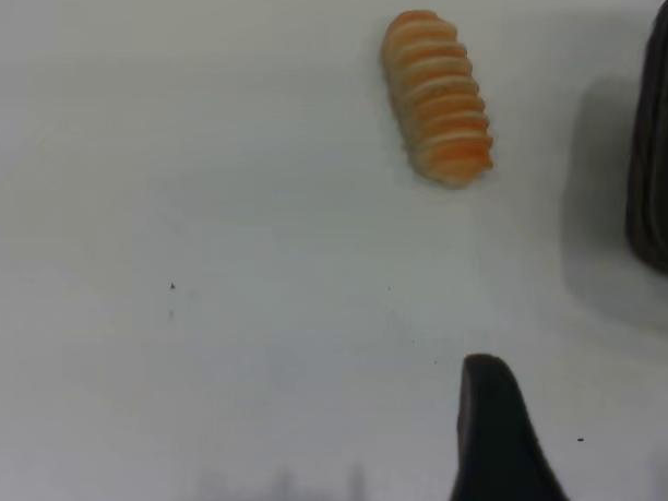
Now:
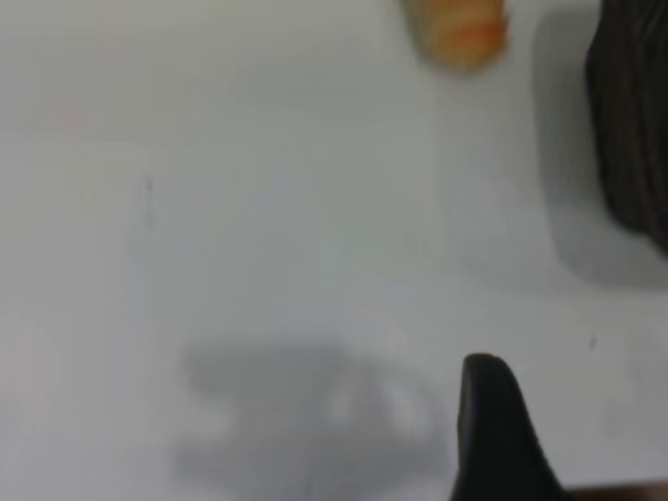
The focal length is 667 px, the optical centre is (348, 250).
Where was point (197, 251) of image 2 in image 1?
[211, 343]
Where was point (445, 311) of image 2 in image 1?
[441, 402]
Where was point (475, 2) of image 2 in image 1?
[461, 128]
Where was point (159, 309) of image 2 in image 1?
[174, 397]
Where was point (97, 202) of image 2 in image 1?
[123, 298]
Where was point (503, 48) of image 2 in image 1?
[487, 166]
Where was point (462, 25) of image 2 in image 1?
[450, 147]
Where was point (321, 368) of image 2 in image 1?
[324, 456]
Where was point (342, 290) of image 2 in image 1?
[344, 381]
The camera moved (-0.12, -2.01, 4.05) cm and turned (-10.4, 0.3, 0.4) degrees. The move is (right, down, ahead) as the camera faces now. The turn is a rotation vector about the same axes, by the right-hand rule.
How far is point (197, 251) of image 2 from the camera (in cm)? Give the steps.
In image 1: (211, 343)
Lens distortion: small
Without the rotation = (211, 343) rotated by (10.4, -0.3, -0.4) degrees = (209, 222)
Shift in y = 222 - 251 = -29 px
Pixels from centre = 222 - 250 = -28 px
Depth = (focal length × move down - pixels from centre × move ahead) / shift = (667 × (-2.01) - (-28) × 4.05) / (-29) = (-1340.67 - (-113.4)) / (-29) = -1227.27 / (-29) = 42.3 cm
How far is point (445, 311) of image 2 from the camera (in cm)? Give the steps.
In image 1: (441, 402)
Lens distortion: small
Without the rotation = (441, 402) rotated by (10.4, -0.3, -0.4) degrees = (436, 278)
Shift in y = 278 - 311 = -33 px
Pixels from centre = 278 - 250 = 28 px
Depth = (focal length × move down - pixels from centre × move ahead) / shift = (667 × (-2.01) - 28 × 4.05) / (-33) = (-1340.67 - 113.4) / (-33) = -1454.07 / (-33) = 44.1 cm
